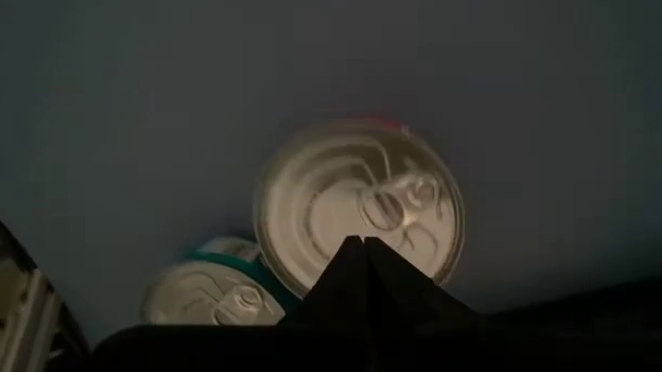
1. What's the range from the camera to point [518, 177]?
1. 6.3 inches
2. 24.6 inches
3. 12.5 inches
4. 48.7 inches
1
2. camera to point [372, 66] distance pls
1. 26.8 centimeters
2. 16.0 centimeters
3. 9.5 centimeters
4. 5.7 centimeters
2
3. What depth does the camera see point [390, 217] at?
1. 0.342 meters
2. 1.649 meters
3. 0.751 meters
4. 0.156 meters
4
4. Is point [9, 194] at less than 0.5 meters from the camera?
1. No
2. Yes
2
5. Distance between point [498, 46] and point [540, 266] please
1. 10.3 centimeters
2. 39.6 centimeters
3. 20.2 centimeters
1
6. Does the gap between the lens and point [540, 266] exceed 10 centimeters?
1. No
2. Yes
2
